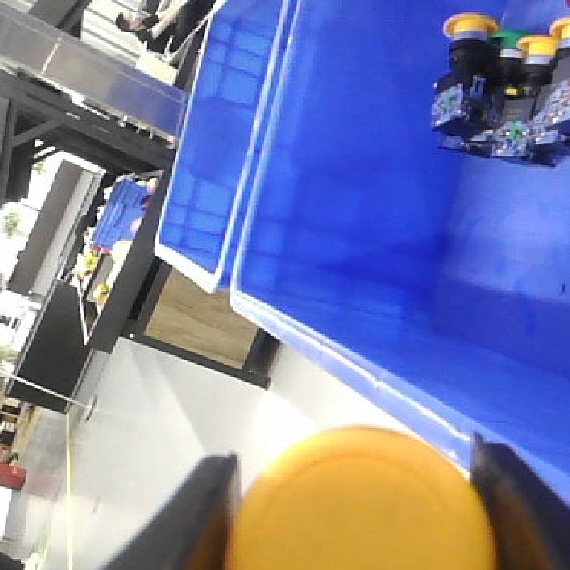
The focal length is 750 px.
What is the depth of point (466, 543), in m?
0.10
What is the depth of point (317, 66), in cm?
54.7
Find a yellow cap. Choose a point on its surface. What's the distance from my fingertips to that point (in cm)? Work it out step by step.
Where the fingertips would meet: at (360, 506), depth ≈ 11.7 cm
Yellow cap: at (463, 22), depth ≈ 52.2 cm
Forward = object depth - fingertip depth = 52.2 - 11.7 = 40.5 cm
Right of the fingertips ≈ 8.1 cm
Down from the fingertips ≈ -22.3 cm
Total distance = sqrt(forward^2 + right^2 + down^2) = sqrt(40.5^2 + 8.1^2 + (-22.3)^2) = 46.9 cm
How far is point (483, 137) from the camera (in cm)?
52.2
